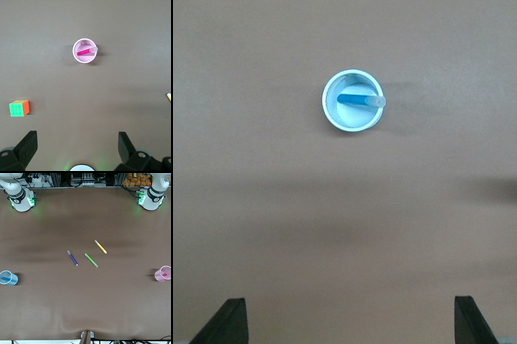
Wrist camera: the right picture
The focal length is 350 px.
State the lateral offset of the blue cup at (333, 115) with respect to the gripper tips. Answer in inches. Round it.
That's 2 in left.
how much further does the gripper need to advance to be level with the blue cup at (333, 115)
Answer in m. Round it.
0.40 m from the fingertips.
